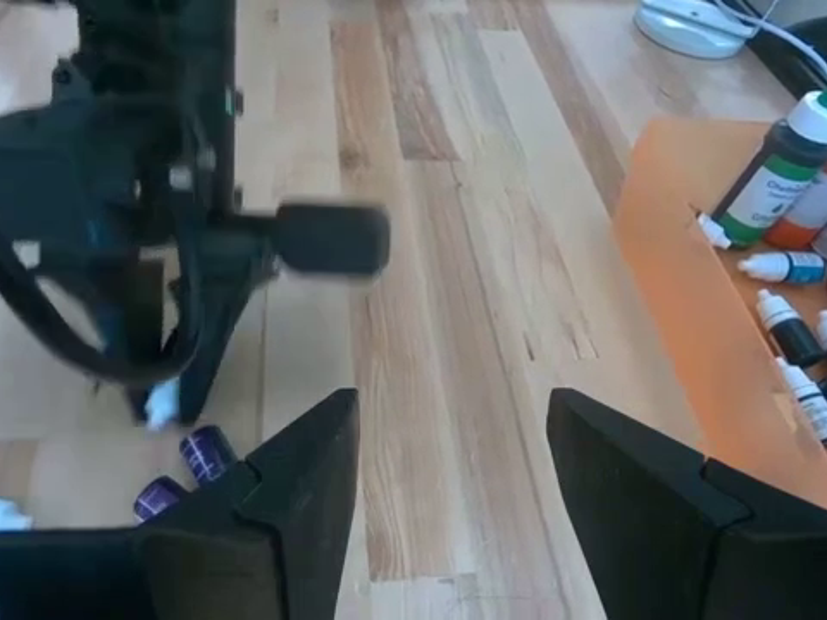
The gap between the jaw tips and the small dark food coloring bottle @ column 800, row 347 is about 10.8 inches.
